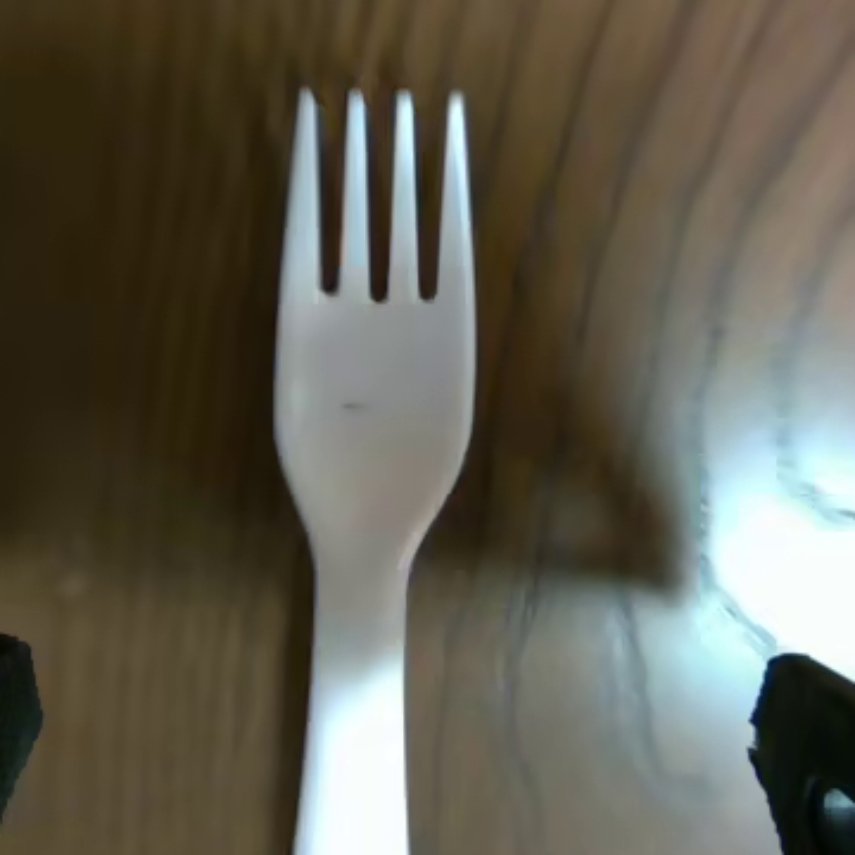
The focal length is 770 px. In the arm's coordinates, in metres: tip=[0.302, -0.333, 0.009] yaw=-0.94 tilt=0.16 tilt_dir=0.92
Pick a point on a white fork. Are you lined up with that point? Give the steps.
White fork: pixel (376, 407)
Going straight down, the gripper lands at: (394, 633)
Gap right in the picture: about -0.003 m
Gap up in the picture: about 0.033 m
Picture right, in the arm's axes = (cos(yaw), sin(yaw)) = (cos(-0.94), sin(-0.94)) = (0.590, -0.808)
Picture up, in the arm's axes = (-sin(yaw), cos(yaw)) = (0.808, 0.590)
Move = gap right * picture right + gap up * picture up = -0.003 * (0.590, -0.808) + 0.033 * (0.808, 0.590) = (0.025, 0.022) m
New position = tip + move = (0.302, -0.333) + (0.025, 0.022) = (0.327, -0.311) m
Length of the move = sqrt(0.025^2 + 0.022^2) = 0.033 m
Lined up (within 0.02 m)? 0.033 >= 0.02, so no
